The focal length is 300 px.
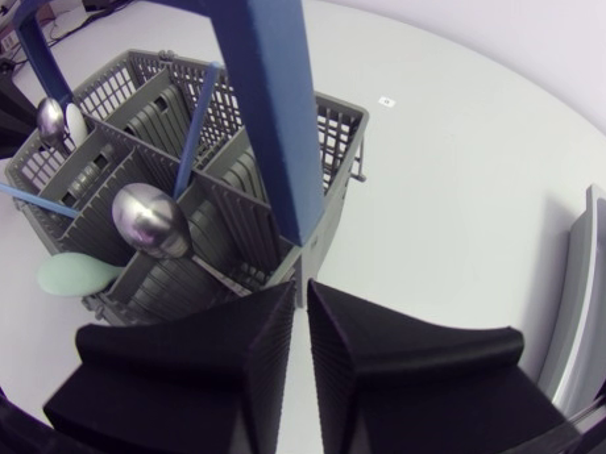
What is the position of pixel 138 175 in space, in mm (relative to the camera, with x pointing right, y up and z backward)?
(-95, 29, -154)

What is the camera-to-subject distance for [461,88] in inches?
13.44

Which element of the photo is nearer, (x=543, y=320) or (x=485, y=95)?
(x=543, y=320)

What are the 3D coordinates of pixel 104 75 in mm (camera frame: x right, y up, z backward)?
(-155, 115, -173)

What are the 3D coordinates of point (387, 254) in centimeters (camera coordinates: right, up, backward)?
(6.8, -2.3, -23.5)

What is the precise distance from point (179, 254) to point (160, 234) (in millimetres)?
22

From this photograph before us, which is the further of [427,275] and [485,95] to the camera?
[485,95]

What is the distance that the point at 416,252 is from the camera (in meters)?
0.23

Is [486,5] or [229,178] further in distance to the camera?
[486,5]

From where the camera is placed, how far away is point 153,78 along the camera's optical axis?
0.599 ft

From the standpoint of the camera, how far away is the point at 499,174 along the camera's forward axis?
0.27 meters

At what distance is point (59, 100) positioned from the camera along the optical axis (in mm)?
155

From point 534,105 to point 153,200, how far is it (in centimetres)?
51.1

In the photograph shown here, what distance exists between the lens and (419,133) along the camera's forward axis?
0.975 ft

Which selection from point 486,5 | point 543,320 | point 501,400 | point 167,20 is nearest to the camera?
point 501,400

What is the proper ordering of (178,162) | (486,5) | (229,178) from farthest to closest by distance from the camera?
1. (486,5)
2. (229,178)
3. (178,162)

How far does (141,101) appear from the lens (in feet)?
0.61

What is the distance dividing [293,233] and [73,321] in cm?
24.2

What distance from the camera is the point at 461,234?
9.47 inches

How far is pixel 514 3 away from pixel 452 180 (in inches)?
14.92

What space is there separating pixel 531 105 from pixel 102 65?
0.74m

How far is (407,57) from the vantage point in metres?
0.37

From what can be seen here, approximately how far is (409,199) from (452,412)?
24.0 cm
